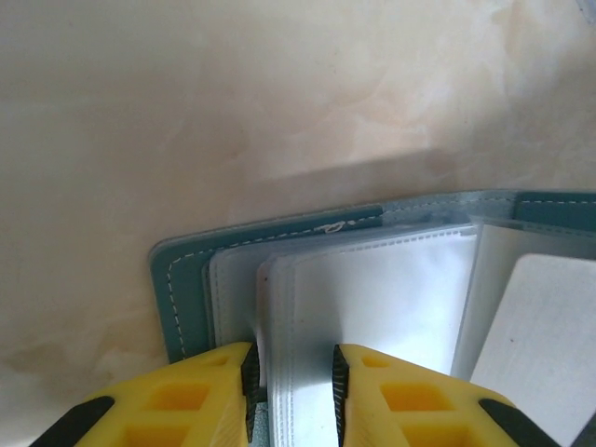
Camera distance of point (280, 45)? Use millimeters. Depth: 74 mm.
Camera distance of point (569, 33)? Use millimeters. Depth: 117 mm.
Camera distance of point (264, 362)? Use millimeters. Depth: 89 mm.
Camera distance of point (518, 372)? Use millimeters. Depth: 101 mm.
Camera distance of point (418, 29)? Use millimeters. Depth: 89 mm.
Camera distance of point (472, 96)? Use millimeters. Depth: 107 mm.
